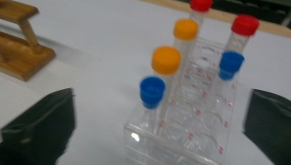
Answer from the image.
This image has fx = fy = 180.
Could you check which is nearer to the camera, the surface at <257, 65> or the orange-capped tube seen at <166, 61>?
orange-capped tube seen at <166, 61>
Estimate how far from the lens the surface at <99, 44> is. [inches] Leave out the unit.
13
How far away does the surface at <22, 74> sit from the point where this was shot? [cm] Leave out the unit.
25
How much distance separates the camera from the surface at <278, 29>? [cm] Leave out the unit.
44
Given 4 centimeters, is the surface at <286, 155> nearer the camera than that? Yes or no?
no
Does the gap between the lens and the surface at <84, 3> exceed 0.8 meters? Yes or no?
no
